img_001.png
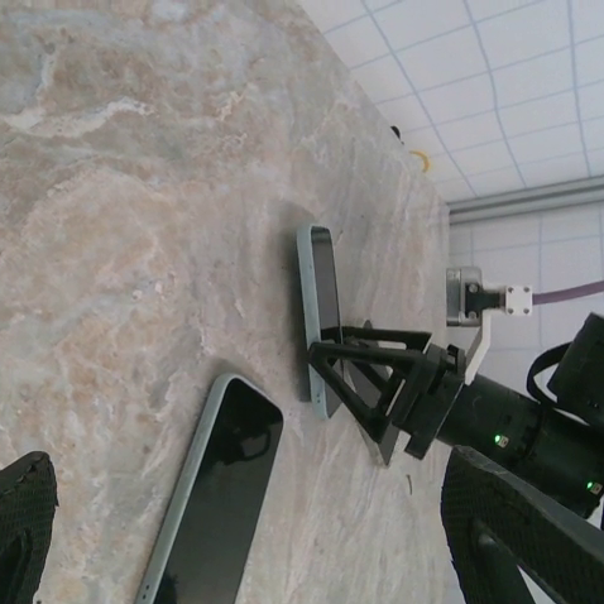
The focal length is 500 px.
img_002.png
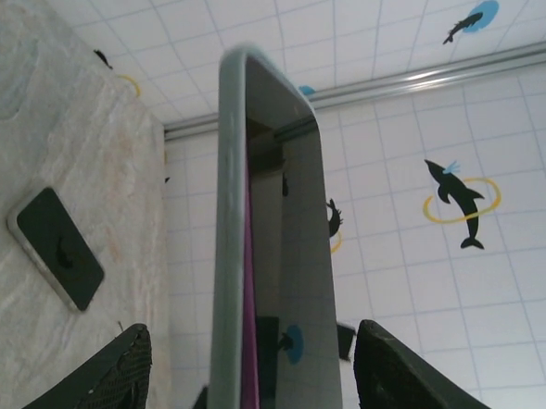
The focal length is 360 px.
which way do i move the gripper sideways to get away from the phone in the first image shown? right
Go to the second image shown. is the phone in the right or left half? left
